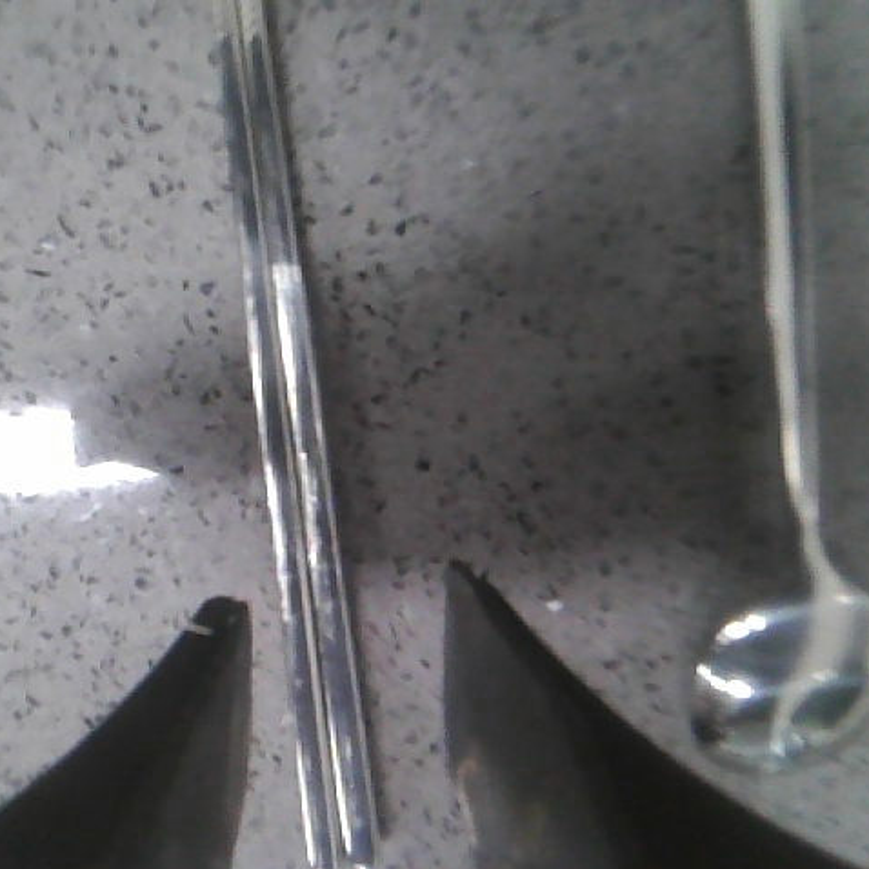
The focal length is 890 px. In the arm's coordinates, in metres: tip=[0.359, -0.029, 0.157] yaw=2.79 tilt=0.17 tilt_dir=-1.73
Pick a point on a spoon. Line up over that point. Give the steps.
Spoon: pixel (791, 673)
Where the gripper would land: (364, 543)
Error right in the image ≈ 0.078 m
Error up in the image ≈ -0.028 m
Image right, in the arm's axes = (cos(yaw), sin(yaw)) = (cos(2.79), sin(2.79)) = (-0.939, 0.344)
Image up, in the arm's axes = (-sin(yaw), cos(yaw)) = (-0.344, -0.939)
Move = error right × image right + error up × image up = 0.078 × (-0.939, 0.344) + (-0.028) × (-0.344, -0.939) = (-0.064, 0.053) m
Target = tip + move = (0.359, -0.029) + (-0.064, 0.053) = (0.295, 0.024) m
Length of the move = √((-0.064)² + 0.053²) = 0.083 m
Lined up before moving (within 0.02 m)? 0.083 ≥ 0.02, so no
